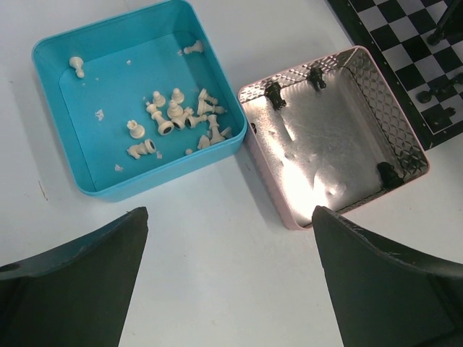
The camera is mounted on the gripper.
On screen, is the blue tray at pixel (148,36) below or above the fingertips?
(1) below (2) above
(2) above
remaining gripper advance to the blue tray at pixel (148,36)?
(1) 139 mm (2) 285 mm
(2) 285 mm
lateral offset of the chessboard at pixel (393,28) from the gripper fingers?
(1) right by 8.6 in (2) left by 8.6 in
(1) right by 8.6 in
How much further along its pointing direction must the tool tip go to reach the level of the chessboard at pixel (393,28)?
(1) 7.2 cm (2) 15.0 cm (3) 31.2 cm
(3) 31.2 cm
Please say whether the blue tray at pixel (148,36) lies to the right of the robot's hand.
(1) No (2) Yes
(1) No
